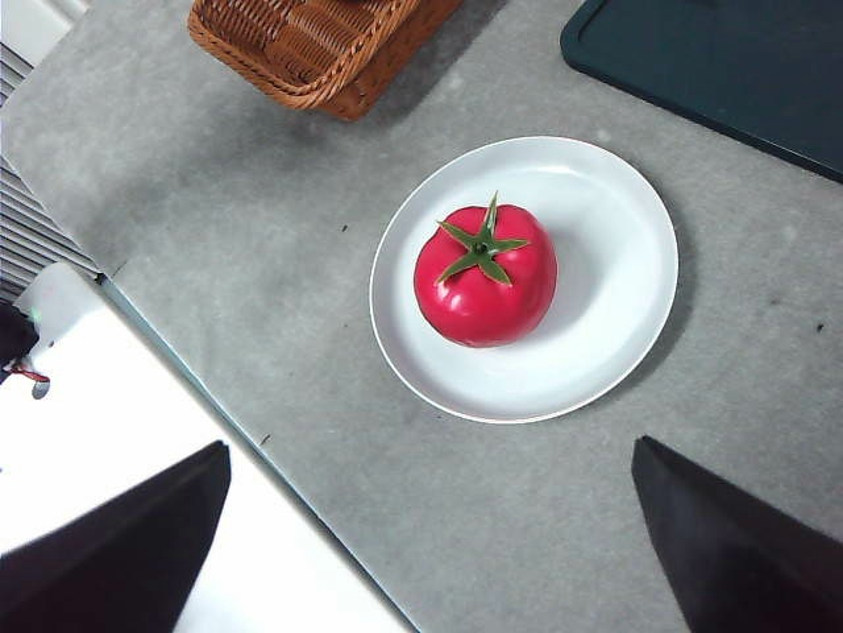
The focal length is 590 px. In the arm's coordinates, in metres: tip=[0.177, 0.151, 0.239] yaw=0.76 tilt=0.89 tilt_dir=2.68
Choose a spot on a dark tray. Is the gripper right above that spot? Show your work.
Dark tray: pixel (751, 69)
Spot straight below the gripper: (590, 544)
Offset right in the picture ≈ 0.123 m
Offset up in the picture ≈ 0.265 m
Picture right, in the arm's axes = (cos(yaw), sin(yaw)) = (cos(0.76), sin(0.76)) = (0.725, 0.689)
Picture up, in the arm's axes = (-sin(yaw), cos(yaw)) = (-0.689, 0.725)
Move = offset right * picture right + offset up * picture up = 0.123 * (0.725, 0.689) + 0.265 * (-0.689, 0.725) = (-0.093, 0.277) m
Target = tip + move = (0.177, 0.151) + (-0.093, 0.277) = (0.084, 0.428) m
Length of the move = sqrt((-0.093)^2 + 0.277^2) = 0.292 m
Lined up (within 0.02 m)? 0.292 >= 0.02, so no
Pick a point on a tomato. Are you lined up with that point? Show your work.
Tomato: pixel (484, 280)
Spot straight below the gripper: (590, 544)
Offset right in the picture ≈ -0.031 m
Offset up in the picture ≈ 0.122 m
Picture right, in the arm's axes = (cos(yaw), sin(yaw)) = (cos(0.76), sin(0.76)) = (0.725, 0.689)
Picture up, in the arm's axes = (-sin(yaw), cos(yaw)) = (-0.689, 0.725)
Move = offset right * picture right + offset up * picture up = -0.031 * (0.725, 0.689) + 0.122 * (-0.689, 0.725) = (-0.107, 0.067) m
Target = tip + move = (0.177, 0.151) + (-0.107, 0.067) = (0.070, 0.218) m
Length of the move = sqrt((-0.107)^2 + 0.067^2) = 0.126 m
Lined up (within 0.02 m)? 0.126 >= 0.02, so no
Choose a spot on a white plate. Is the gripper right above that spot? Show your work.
White plate: pixel (603, 216)
Spot straight below the gripper: (590, 544)
Offset right in the picture ≈ 0.028 m
Offset up in the picture ≈ 0.185 m
Picture right, in the arm's axes = (cos(yaw), sin(yaw)) = (cos(0.76), sin(0.76)) = (0.725, 0.689)
Picture up, in the arm's axes = (-sin(yaw), cos(yaw)) = (-0.689, 0.725)
Move = offset right * picture right + offset up * picture up = 0.028 * (0.725, 0.689) + 0.185 * (-0.689, 0.725) = (-0.107, 0.153) m
Target = tip + move = (0.177, 0.151) + (-0.107, 0.153) = (0.070, 0.304) m
Length of the move = sqrt((-0.107)^2 + 0.153^2) = 0.187 m
Lined up (within 0.02 m)? 0.187 >= 0.02, so no
